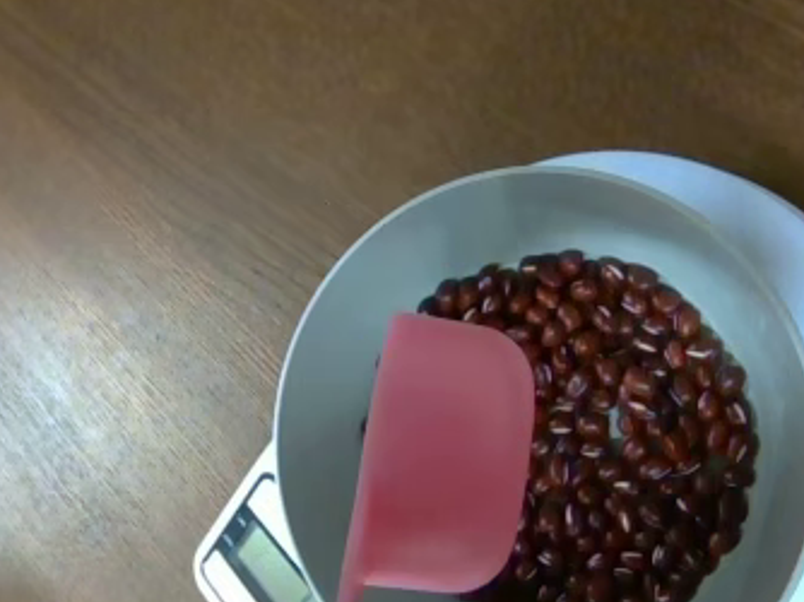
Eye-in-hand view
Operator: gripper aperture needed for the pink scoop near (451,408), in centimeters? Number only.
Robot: 2.6
